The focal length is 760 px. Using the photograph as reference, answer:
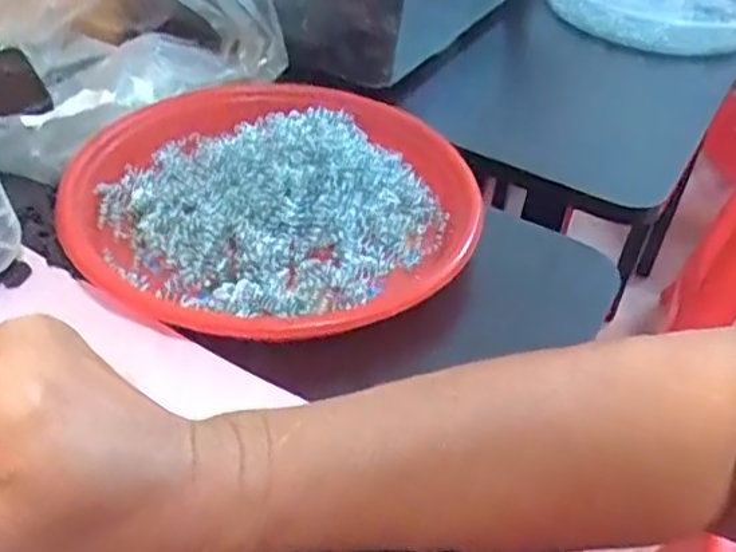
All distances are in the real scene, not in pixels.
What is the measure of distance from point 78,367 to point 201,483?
5.1 cm

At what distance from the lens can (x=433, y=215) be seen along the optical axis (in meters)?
0.465

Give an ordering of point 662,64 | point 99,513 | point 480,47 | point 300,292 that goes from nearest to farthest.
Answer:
point 99,513
point 300,292
point 662,64
point 480,47

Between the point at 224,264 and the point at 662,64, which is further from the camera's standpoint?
the point at 662,64

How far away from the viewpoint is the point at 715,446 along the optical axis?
281 millimetres

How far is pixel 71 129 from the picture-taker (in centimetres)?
47.8

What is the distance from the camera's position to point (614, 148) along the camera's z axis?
1015 mm

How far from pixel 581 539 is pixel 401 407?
0.288 ft

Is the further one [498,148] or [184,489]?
[498,148]

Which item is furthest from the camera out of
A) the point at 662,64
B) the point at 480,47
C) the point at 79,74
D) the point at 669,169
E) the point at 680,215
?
the point at 680,215

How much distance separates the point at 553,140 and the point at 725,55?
354mm

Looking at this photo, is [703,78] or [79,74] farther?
[703,78]

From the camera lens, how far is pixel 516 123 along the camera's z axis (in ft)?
3.432

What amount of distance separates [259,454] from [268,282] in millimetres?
166

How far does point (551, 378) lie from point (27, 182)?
13.39 inches

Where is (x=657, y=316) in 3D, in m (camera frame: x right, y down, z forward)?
(0.566, 0.080, 1.480)

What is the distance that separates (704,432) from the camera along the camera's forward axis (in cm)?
28.2

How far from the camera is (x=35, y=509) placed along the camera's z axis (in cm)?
20.4

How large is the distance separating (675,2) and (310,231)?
21.78 inches

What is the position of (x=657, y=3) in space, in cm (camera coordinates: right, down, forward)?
(29.6, -27.9, 77.5)

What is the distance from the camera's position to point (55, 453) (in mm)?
206

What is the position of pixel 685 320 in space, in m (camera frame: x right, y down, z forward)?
(0.637, 0.090, 1.518)

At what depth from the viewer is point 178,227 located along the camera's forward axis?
0.422 meters
